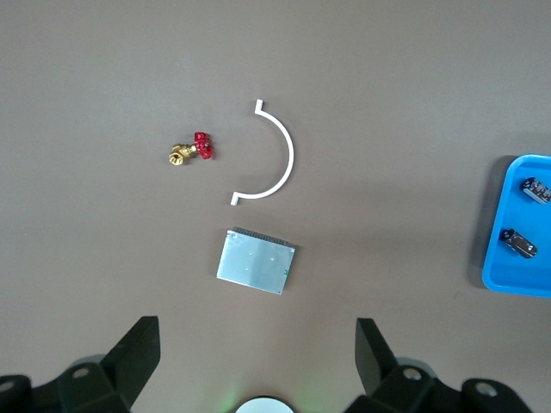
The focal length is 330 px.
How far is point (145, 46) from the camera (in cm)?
59.9
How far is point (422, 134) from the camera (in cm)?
61.6
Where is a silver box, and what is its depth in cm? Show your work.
Location: (255, 260)
Edge pixels: (223, 251), (288, 269)
Size in the image = sqrt((288 - 223)^2 + (269 - 251)^2) = 67 px
Actual size ≈ 12.8 cm
Depth = focal length * actual size / size in the image = 330 * 12.8 / 67 = 63.0 cm
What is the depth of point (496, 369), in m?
0.703
